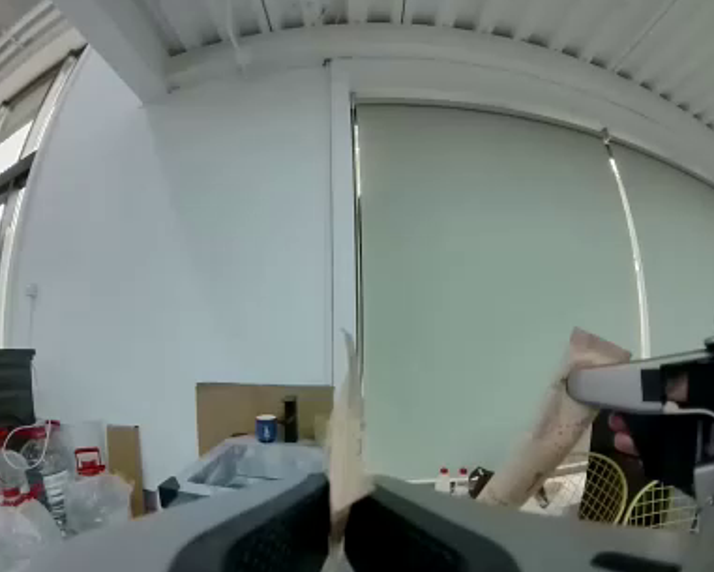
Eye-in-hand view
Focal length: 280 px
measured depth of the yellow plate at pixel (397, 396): yellow plate not found
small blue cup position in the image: (268, 426)
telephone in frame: no
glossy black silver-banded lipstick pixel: no glossy black silver-banded lipstick in this image
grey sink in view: yes
